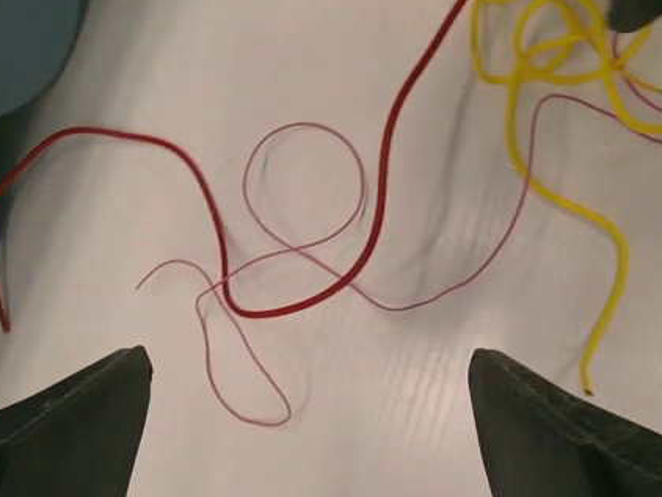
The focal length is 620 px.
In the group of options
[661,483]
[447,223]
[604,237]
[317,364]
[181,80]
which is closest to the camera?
[661,483]

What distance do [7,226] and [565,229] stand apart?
297mm

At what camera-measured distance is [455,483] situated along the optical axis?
10.30 inches

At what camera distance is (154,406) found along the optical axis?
0.318 meters

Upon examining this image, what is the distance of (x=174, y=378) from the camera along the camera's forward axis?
0.312 metres

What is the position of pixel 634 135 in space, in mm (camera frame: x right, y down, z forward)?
(115, -43, 234)

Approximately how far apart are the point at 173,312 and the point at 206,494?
0.096 m

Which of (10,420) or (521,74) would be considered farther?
(521,74)

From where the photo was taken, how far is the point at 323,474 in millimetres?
284

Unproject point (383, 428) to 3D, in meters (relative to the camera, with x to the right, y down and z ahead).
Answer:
(0.024, 0.082, 0.273)

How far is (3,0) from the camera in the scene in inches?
10.33

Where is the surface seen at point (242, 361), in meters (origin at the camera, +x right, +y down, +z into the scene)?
(-0.043, 0.055, 0.298)

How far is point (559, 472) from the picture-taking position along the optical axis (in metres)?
0.094

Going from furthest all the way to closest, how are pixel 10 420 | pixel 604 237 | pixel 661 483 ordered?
pixel 604 237
pixel 10 420
pixel 661 483

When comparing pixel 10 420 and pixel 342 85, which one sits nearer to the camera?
pixel 10 420

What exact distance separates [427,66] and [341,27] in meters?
0.043

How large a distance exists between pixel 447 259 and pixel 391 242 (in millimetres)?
26

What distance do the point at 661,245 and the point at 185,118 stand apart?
0.218 meters

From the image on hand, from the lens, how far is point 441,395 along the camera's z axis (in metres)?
0.263

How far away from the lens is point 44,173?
0.338 metres

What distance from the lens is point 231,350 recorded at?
0.984ft

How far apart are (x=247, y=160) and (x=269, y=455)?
0.468 ft
